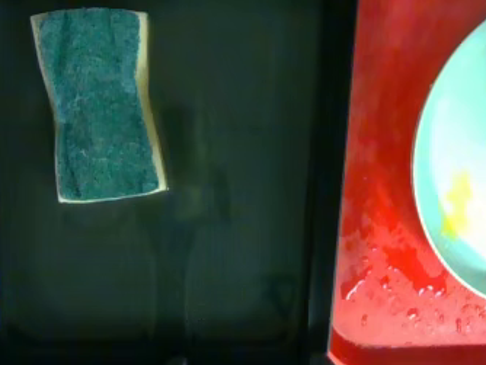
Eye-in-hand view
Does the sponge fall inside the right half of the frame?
No
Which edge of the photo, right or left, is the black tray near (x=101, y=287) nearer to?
Left
